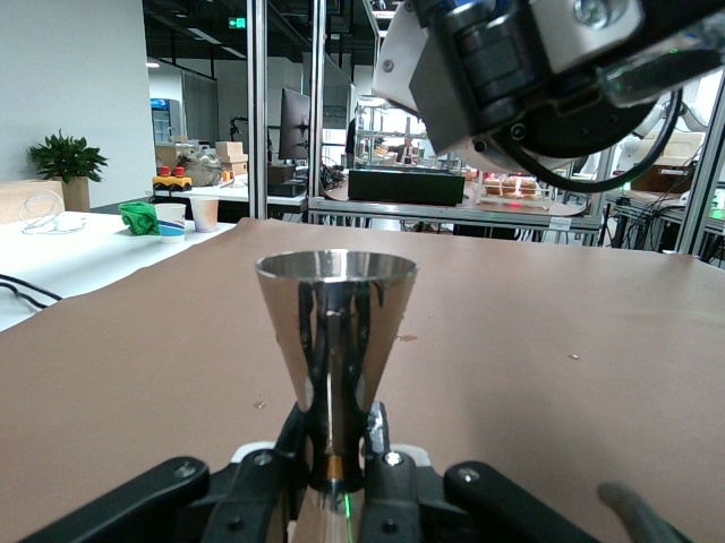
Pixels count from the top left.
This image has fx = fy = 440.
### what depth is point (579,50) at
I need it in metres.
0.177 metres

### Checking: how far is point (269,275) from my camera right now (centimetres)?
11.3 centimetres

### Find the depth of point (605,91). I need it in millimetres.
187 millimetres

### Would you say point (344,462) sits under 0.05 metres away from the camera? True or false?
false

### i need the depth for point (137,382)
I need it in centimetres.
42.4 centimetres

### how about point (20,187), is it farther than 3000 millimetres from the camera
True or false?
false

